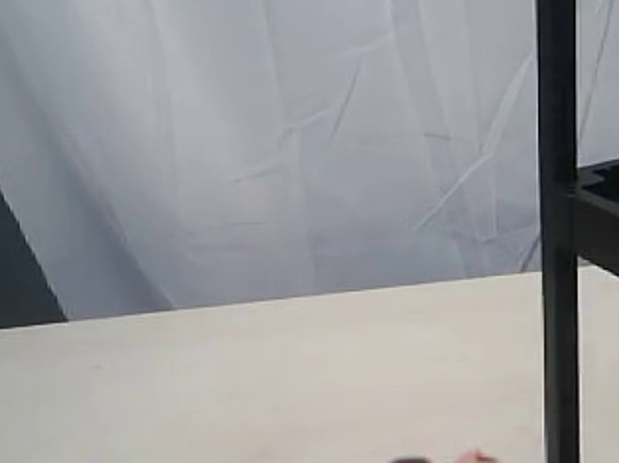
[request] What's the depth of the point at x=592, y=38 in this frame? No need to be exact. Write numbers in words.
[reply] seventy-five centimetres
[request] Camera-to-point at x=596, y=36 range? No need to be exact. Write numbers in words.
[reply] seventy-five centimetres
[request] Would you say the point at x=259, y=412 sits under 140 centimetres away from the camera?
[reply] yes
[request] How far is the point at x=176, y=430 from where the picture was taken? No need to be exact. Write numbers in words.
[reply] fifty-eight centimetres
